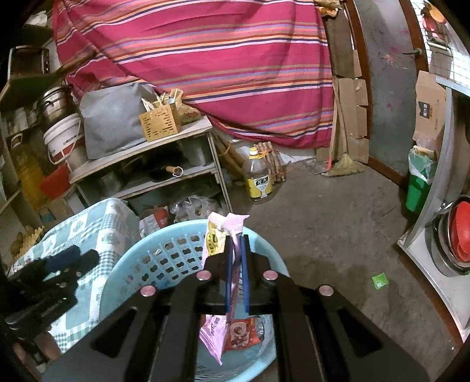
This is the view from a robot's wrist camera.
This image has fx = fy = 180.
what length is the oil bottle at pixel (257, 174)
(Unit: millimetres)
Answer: 307 millimetres
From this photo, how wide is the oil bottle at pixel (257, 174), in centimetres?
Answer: 15.3 centimetres
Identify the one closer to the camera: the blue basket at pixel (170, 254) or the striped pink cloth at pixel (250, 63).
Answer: the blue basket
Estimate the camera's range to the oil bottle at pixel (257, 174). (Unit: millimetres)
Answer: 1036 millimetres
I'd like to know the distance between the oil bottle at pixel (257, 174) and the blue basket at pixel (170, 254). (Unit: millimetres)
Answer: 816 millimetres
